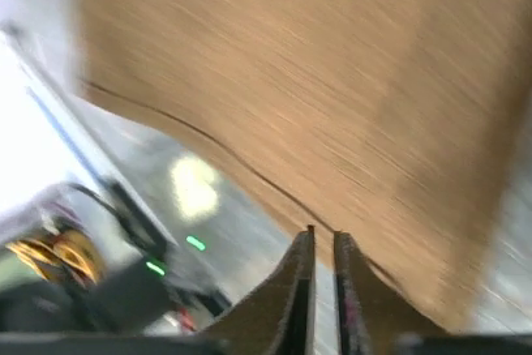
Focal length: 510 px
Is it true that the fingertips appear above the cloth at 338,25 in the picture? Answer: No.
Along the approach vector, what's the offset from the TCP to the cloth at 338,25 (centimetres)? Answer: Approx. 5cm.
